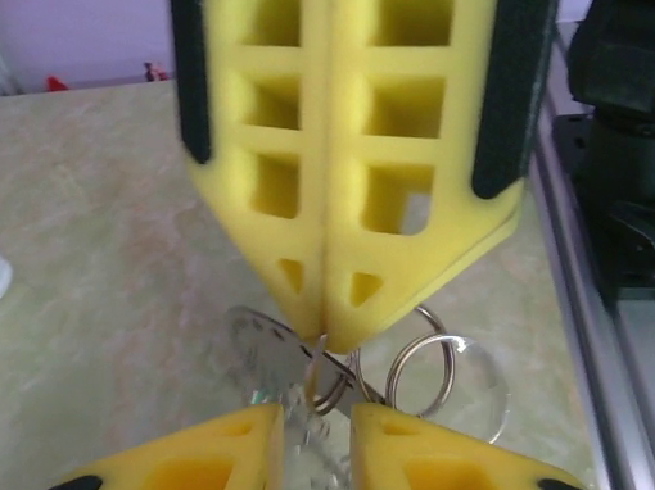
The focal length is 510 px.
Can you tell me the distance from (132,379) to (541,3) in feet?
1.065

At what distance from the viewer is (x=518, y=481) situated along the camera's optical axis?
6.5 centimetres

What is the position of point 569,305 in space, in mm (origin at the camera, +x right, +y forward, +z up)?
(151, 320, -38)

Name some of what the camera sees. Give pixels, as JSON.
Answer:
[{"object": "clear round tag", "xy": [483, 400]}, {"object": "keyring", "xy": [319, 375]}]

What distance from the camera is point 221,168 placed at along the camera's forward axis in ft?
0.249

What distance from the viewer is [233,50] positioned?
0.068 meters

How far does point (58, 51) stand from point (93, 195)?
1.206ft

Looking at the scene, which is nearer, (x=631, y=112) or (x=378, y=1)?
(x=378, y=1)

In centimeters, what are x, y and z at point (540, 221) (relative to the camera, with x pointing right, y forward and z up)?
(15.3, 36.8, 1.7)

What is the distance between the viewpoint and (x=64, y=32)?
0.691 metres

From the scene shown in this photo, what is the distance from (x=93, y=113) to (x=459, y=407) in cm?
56.5

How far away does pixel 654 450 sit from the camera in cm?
24.9

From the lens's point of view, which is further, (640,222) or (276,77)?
(640,222)

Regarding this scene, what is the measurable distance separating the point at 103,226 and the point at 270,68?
423mm

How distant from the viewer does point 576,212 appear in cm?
36.5

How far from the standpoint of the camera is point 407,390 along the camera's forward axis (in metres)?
0.286

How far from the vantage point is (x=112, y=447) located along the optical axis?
287mm

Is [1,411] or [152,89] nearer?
[1,411]
